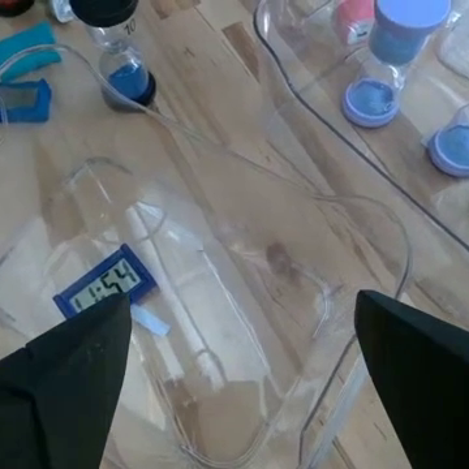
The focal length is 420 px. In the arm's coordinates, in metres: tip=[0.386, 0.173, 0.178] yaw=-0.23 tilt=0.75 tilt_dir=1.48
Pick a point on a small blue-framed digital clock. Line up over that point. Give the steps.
Small blue-framed digital clock: pixel (120, 275)
Spot straight below the gripper: (263, 367)
Offset right in the image ≈ -0.095 m
Offset up in the image ≈ 0.060 m
Image right, in the arm's axes = (cos(yaw), sin(yaw)) = (cos(-0.23), sin(-0.23)) = (0.974, -0.228)
Image up, in the arm's axes = (-sin(yaw), cos(yaw)) = (0.228, 0.974)
Move = offset right · image right + offset up · image up = -0.095 · (0.974, -0.228) + 0.060 · (0.228, 0.974) = (-0.079, 0.080) m
Target = tip + move = (0.386, 0.173) + (-0.079, 0.080) = (0.307, 0.253) m
Length of the move = √((-0.079)² + 0.080²) = 0.112 m
Lined up before the move (within 0.02 m)? 0.112 ≥ 0.02, so no
